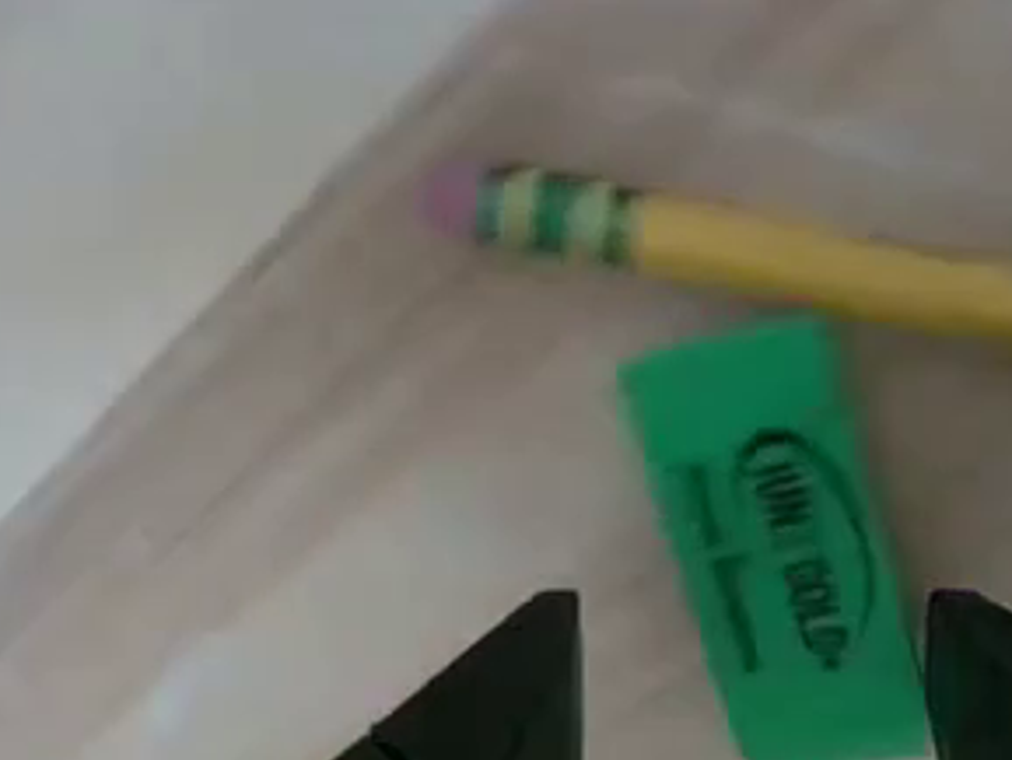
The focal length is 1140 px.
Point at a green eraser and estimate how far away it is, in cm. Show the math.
Pixel: (740, 418)
Endpoints: (685, 580), (880, 525)
Size in pixels = √((880 − 685)² + (580 − 525)²) = 203 px
True size ≈ 2.1 cm
Depth = focal length × true size ÷ size in pixels = 1140 × 2.1 ÷ 203 = 11.8 cm
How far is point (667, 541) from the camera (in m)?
0.121
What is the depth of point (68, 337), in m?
0.128
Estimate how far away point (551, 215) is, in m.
0.112
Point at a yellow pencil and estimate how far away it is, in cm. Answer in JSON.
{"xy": [541, 211], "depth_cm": 11.2}
